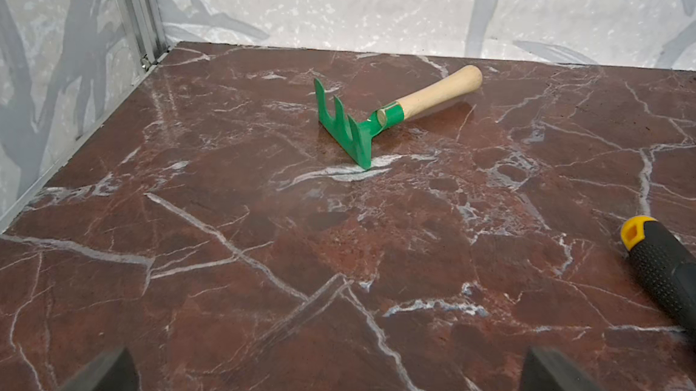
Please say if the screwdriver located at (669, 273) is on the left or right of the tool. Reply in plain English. Right!
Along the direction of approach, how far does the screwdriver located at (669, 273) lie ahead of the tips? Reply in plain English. Around 9.6 cm forward.
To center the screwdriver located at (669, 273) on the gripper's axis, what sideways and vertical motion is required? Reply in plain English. Move the gripper 17.7 cm right and 6.3 cm down.
